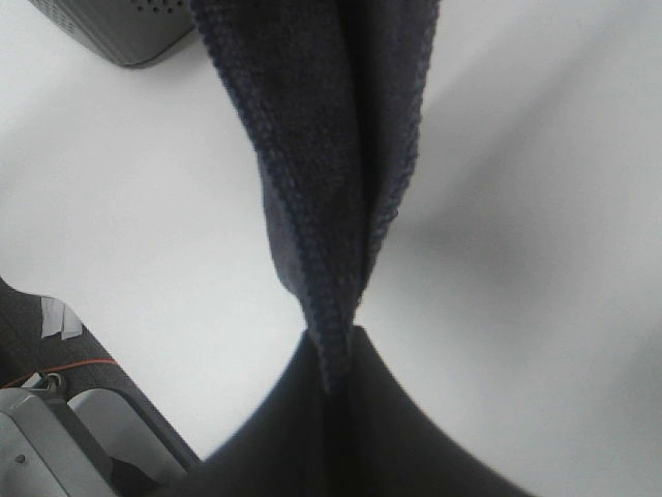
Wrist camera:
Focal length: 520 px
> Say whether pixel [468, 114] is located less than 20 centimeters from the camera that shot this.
No.
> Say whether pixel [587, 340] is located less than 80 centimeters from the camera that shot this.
Yes.
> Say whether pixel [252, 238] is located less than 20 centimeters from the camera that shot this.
No.
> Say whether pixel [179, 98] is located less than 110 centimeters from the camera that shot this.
Yes.
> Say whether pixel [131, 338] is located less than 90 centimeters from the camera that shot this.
Yes.
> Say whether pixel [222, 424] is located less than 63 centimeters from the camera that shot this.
Yes.
